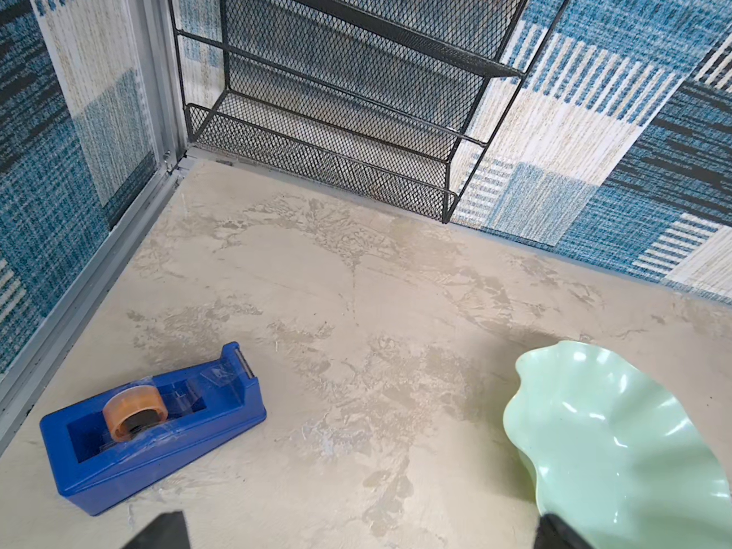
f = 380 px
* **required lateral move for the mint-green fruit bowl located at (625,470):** right
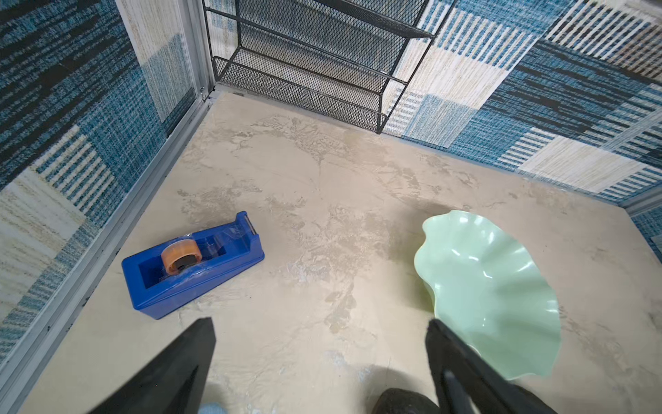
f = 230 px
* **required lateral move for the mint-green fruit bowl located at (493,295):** right
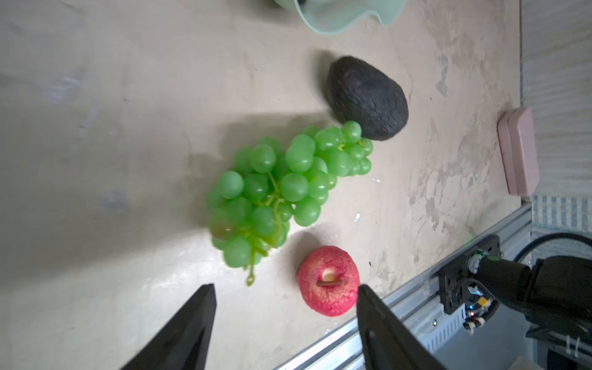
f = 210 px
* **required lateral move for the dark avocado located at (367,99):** right
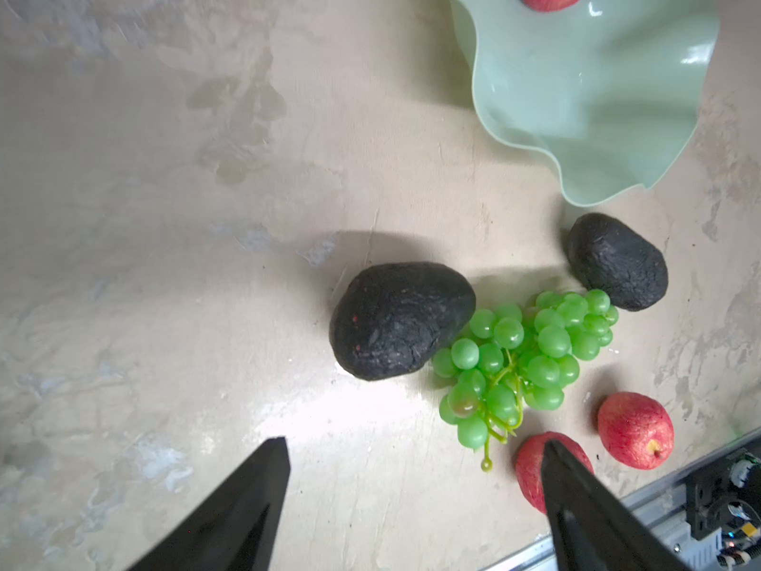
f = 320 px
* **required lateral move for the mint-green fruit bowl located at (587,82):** right
